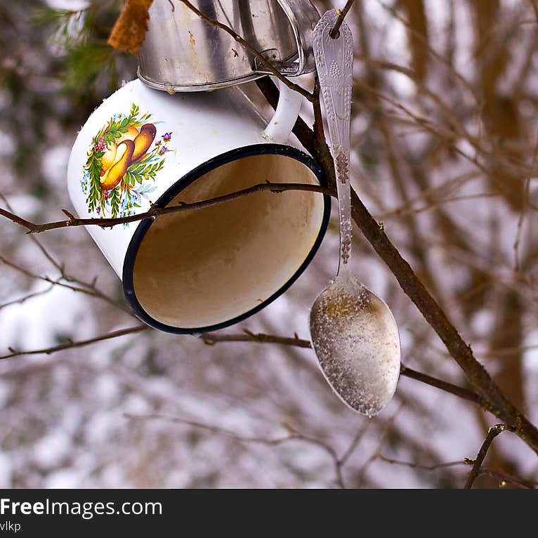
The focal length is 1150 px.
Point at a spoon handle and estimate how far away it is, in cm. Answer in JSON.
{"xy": [338, 115], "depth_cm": 39.8}
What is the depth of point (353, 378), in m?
0.429
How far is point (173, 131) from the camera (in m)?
0.412
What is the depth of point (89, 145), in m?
0.441
